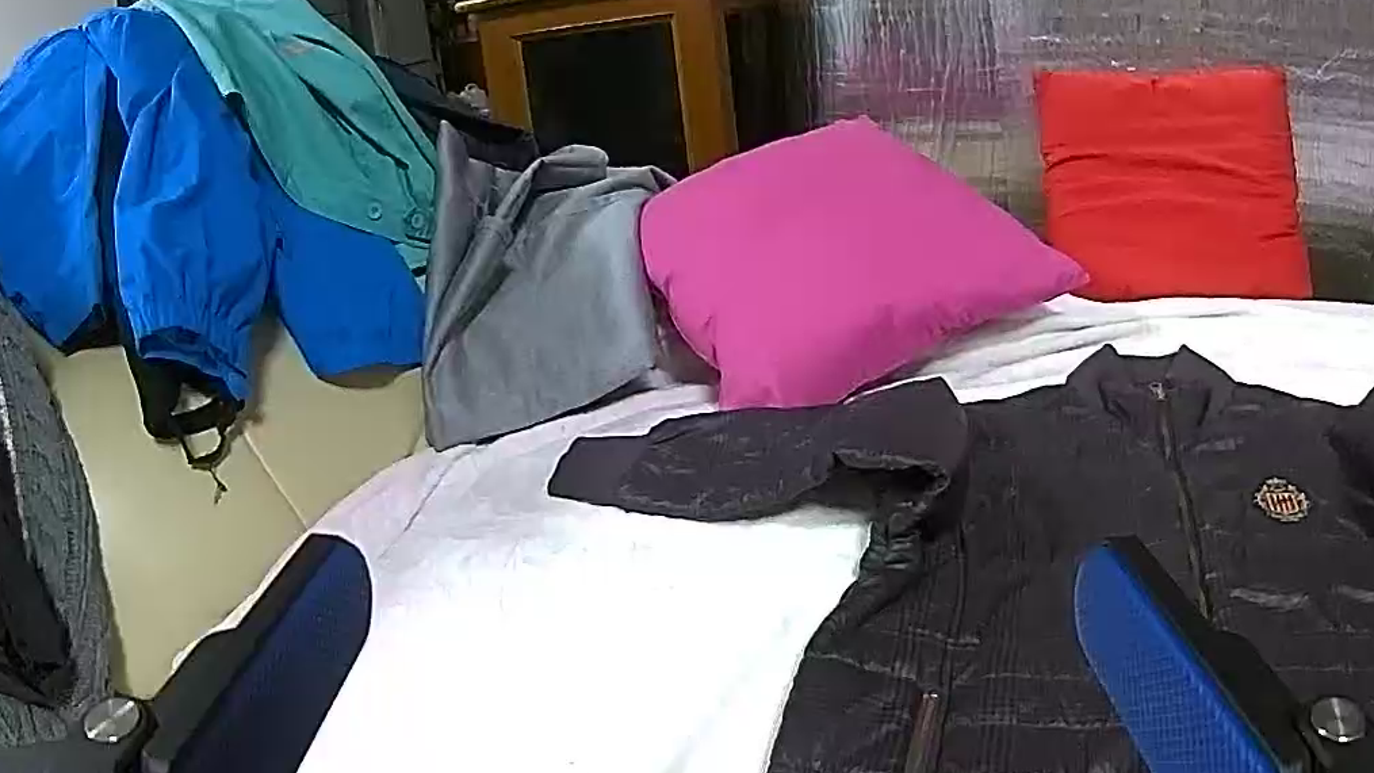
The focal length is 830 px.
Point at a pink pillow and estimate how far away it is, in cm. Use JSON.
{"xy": [819, 261], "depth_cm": 79.0}
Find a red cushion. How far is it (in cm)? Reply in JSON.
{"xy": [1164, 176], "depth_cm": 102.3}
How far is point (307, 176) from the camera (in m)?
0.756
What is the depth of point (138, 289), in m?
0.508
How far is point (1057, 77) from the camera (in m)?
1.144
